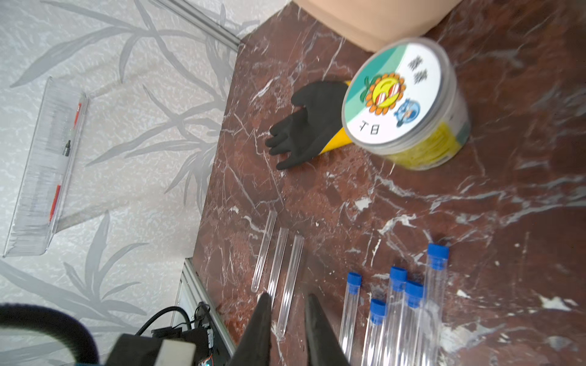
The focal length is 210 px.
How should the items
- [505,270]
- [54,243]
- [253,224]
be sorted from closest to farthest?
[505,270] < [253,224] < [54,243]

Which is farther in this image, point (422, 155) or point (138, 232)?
point (138, 232)

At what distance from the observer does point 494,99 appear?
0.595 ft

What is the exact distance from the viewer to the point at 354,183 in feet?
0.896

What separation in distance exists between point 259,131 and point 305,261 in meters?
0.294

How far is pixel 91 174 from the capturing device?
1.817 feet

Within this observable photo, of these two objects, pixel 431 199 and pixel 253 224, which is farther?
pixel 253 224

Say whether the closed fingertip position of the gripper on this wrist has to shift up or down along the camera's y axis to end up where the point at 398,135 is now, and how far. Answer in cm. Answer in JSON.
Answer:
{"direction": "up", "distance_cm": 8.5}

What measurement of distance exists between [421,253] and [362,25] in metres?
0.228

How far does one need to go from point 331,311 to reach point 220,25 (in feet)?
2.540

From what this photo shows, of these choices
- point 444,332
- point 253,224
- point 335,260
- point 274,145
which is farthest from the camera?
point 253,224

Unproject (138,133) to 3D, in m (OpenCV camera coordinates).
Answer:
(-0.428, -0.138, 0.598)

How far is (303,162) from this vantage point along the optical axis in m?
0.327

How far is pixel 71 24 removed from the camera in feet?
1.592

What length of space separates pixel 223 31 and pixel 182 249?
69.5 cm

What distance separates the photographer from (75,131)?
1.459 feet

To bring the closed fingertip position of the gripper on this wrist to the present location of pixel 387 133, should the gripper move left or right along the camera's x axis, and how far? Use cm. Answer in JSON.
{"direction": "right", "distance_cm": 7.9}

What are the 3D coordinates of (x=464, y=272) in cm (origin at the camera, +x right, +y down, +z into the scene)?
(15.5, 7.2, 17.9)

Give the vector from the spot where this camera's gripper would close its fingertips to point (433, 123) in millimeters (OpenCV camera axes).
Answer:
(104, -91, 51)

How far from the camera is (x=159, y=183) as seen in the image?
0.652 m

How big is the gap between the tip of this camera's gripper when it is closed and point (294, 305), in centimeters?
25.8

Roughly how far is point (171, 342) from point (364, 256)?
205 millimetres

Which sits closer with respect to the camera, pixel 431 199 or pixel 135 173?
pixel 431 199

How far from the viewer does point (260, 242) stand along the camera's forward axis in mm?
411

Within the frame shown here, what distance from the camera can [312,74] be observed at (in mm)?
371

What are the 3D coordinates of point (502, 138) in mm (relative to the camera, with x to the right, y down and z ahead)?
(183, -36, 174)

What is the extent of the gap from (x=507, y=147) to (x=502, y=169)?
0.057 ft
